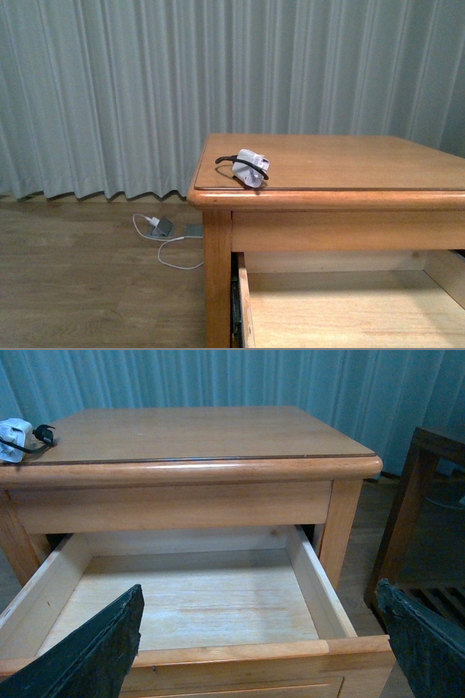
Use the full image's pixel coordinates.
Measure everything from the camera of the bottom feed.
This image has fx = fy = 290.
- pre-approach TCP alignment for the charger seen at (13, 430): left by 24 cm; up by 1 cm
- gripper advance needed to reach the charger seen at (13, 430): 24 cm
